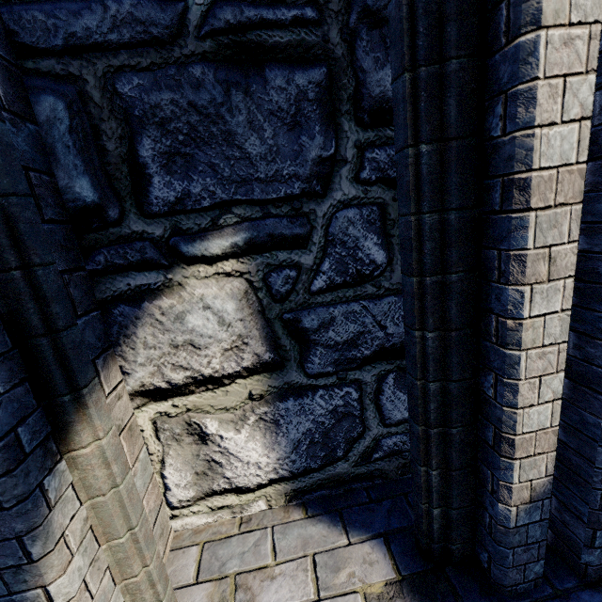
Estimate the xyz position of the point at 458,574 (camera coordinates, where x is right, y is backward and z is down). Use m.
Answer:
(0.68, -1.30, 1.18)

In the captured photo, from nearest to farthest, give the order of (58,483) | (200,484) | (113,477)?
(58,483) → (113,477) → (200,484)

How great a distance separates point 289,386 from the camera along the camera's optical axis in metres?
1.54

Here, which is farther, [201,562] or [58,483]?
[201,562]

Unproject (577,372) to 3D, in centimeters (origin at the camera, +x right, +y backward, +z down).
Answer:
(100, -109, 26)

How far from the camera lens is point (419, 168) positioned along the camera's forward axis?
3.01ft

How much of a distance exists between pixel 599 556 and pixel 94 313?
7.42 ft

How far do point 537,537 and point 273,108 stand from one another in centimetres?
197

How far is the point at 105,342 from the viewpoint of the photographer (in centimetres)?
132

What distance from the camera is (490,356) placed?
102cm

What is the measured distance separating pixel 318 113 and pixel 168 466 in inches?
72.0

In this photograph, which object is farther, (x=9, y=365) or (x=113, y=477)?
(x=113, y=477)

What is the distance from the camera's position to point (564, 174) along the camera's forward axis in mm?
800

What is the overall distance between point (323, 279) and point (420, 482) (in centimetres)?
96

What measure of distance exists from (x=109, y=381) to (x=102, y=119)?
1.05 meters

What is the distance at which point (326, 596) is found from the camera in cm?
129

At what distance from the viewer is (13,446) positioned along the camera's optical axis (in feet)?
2.63

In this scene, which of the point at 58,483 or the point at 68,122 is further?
the point at 68,122

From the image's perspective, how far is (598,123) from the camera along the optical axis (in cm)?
90

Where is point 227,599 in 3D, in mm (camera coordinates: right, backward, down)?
(-327, -1333, 1323)

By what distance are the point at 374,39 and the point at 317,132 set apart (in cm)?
41

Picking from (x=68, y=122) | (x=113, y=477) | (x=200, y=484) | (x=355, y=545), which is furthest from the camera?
(x=200, y=484)

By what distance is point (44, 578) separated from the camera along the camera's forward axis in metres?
0.86
